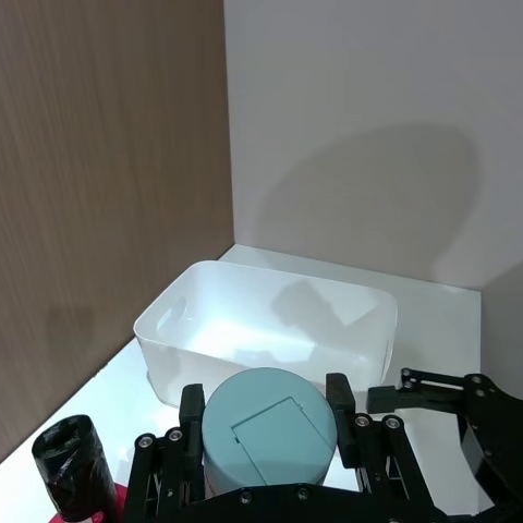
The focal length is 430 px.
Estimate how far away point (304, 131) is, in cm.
78.1
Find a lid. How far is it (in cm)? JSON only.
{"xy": [268, 429], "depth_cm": 16.5}
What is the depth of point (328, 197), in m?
0.820
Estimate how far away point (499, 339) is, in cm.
80.0
